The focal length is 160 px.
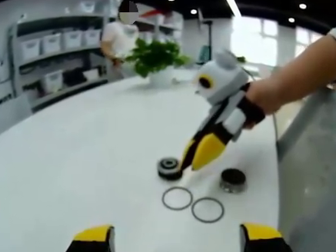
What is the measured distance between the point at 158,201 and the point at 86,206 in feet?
0.367

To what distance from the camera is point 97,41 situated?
2.068 meters

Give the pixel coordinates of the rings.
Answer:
[177, 198]

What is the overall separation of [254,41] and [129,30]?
3.921 meters

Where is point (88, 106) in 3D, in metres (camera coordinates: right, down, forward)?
(-0.370, -0.102, 0.704)

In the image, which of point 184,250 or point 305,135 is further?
point 305,135

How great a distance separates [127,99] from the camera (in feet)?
2.420

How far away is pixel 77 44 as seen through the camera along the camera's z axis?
1.814 metres

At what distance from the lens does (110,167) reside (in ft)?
0.936

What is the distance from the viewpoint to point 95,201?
21.2 cm

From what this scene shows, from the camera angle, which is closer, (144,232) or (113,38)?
(144,232)

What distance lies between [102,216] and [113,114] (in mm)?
418

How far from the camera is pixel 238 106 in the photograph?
210 millimetres

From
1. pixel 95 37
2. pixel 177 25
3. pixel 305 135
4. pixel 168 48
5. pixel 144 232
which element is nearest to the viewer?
pixel 144 232

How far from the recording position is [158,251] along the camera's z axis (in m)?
0.142

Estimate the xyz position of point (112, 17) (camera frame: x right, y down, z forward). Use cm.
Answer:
(-90.9, -183.0, 215.7)

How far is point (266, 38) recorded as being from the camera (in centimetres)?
361.7

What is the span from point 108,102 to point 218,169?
0.609 meters
